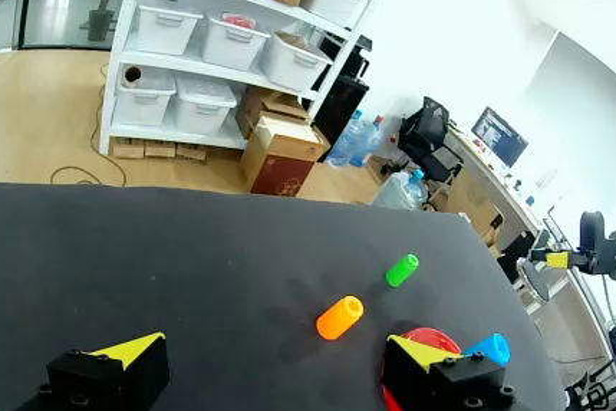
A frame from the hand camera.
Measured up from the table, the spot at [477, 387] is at 0.223 m.
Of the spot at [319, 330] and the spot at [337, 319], the spot at [319, 330] is lower.
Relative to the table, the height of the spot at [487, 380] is 0.225 m.
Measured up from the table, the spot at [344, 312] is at 0.037 m.
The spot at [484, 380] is 0.224 m above the table.
